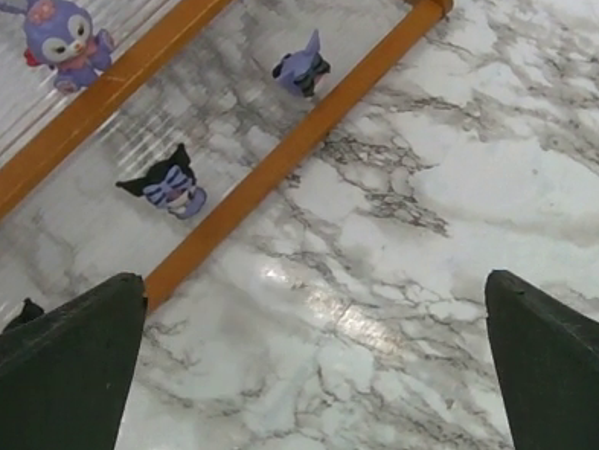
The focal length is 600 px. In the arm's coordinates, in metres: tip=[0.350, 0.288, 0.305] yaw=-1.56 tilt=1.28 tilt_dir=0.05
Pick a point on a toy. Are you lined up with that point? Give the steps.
Toy: at (63, 43)
Where the gripper would land, going straight down: (388, 397)
Offset right in the picture: about -0.149 m
Offset up in the picture: about 0.162 m
Picture right, in the arm's axes = (cos(yaw), sin(yaw)) = (cos(-1.56), sin(-1.56)) = (0.011, -1.000)
Picture up, in the arm's axes = (-sin(yaw), cos(yaw)) = (1.000, 0.011)
Move = offset right * picture right + offset up * picture up = -0.149 * (0.011, -1.000) + 0.162 * (1.000, 0.011) = (0.160, 0.151) m
Goal = tip + move = (0.350, 0.288) + (0.160, 0.151) = (0.510, 0.439) m
Distance to move = sqrt(0.160^2 + 0.151^2) = 0.220 m
Lined up (within 0.02 m)? 0.220 >= 0.02, so no
